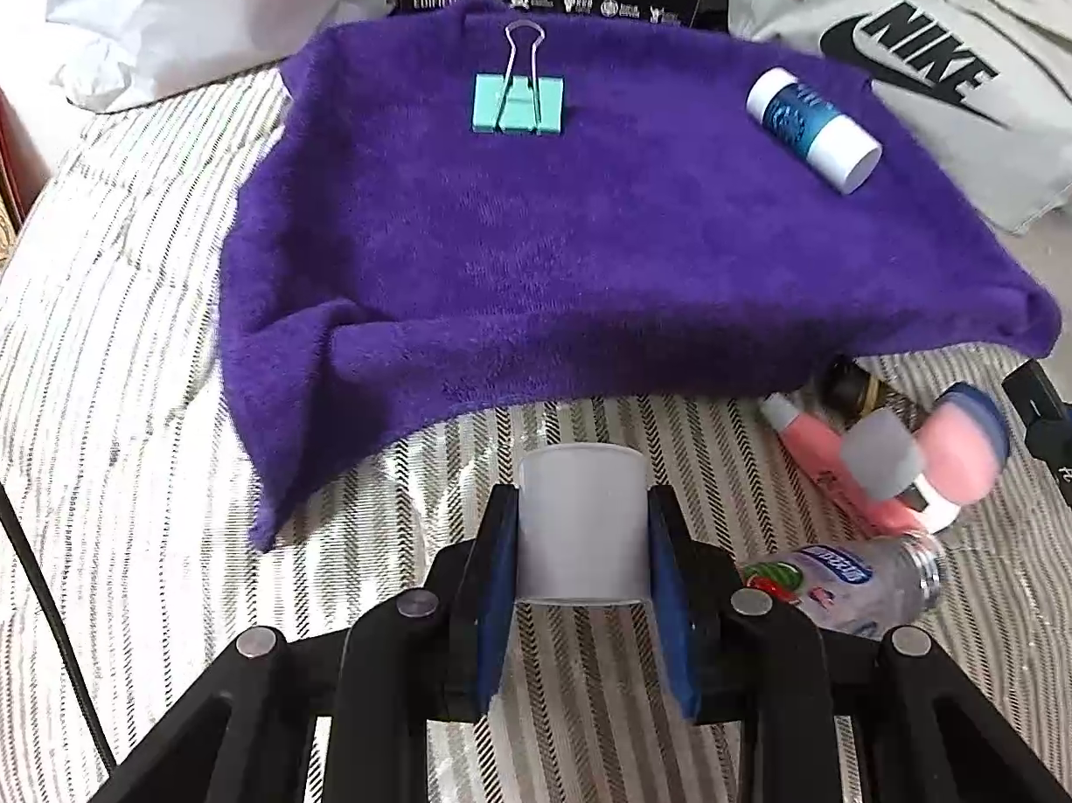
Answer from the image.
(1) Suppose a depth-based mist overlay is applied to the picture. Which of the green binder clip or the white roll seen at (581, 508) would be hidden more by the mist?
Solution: the green binder clip
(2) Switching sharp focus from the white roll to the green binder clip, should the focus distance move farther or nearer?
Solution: farther
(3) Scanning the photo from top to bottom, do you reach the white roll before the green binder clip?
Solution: no
